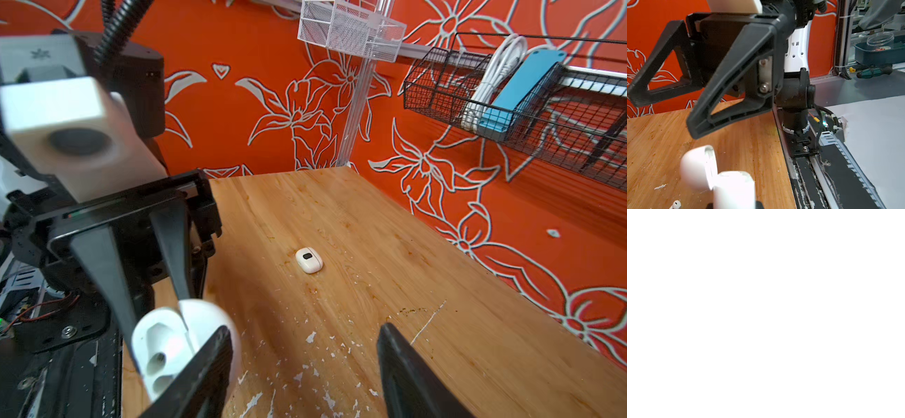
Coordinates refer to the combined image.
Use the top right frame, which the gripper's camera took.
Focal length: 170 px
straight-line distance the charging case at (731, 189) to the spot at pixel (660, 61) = 4.5 inches
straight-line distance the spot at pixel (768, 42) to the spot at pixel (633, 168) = 19.8 inches
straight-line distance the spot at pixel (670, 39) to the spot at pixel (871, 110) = 20.9 inches
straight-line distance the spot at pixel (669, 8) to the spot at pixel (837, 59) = 26.0 inches
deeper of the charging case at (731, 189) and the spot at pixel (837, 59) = The spot at pixel (837, 59)
